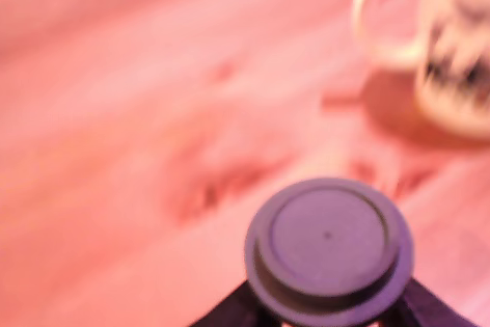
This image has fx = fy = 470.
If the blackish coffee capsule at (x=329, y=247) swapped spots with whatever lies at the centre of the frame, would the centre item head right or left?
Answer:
Right
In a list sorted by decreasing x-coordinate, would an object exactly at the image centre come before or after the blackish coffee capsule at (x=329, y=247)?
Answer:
After
